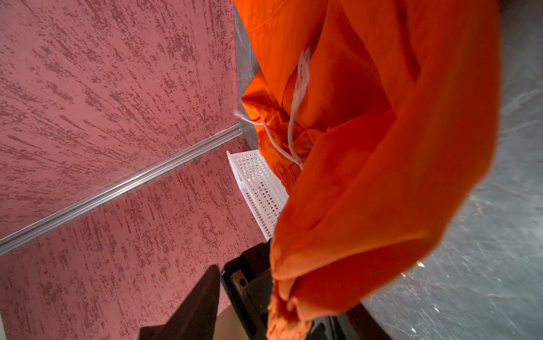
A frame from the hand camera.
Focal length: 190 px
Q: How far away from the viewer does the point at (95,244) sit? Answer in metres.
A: 0.678
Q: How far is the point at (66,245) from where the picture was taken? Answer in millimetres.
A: 667
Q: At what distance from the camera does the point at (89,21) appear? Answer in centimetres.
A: 28.5
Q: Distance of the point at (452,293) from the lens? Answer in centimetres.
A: 20.1
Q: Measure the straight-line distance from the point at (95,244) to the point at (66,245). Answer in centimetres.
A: 9.3
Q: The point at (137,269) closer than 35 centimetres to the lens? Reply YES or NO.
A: NO
